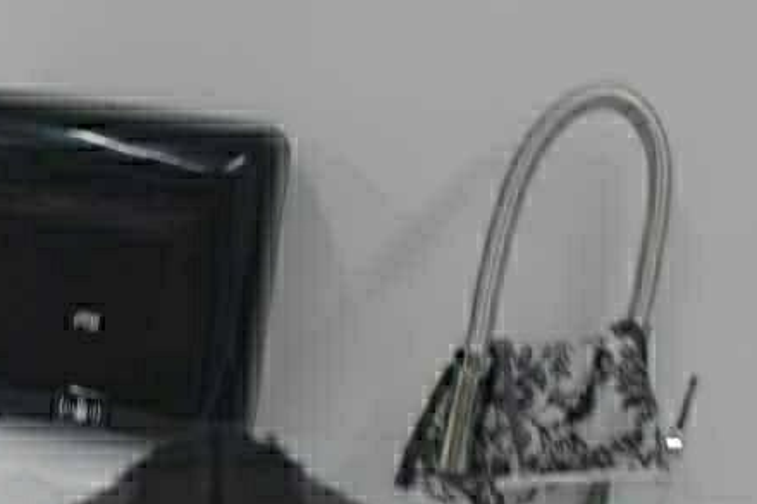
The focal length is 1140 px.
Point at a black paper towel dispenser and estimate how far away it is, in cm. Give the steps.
Location: (119, 226)
Edges: (110, 425), (126, 107)
Size in pixels = sqrt((126 - 110)^2 + (425 - 107)^2) = 318 px
Physical size: about 28.8 cm
Depth = focal length * physical size / size in pixels = 1140 * 28.8 / 318 = 103.2 cm
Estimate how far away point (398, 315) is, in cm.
115.9
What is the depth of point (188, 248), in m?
1.006
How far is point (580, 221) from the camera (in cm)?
110.0
